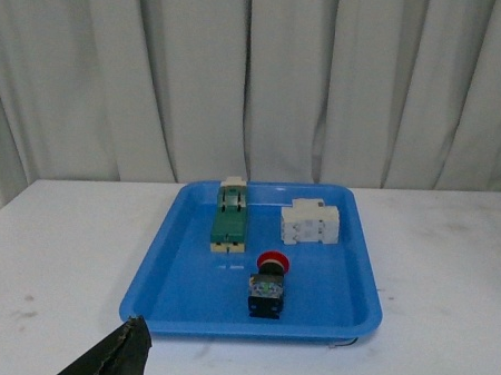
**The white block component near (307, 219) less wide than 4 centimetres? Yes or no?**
No.

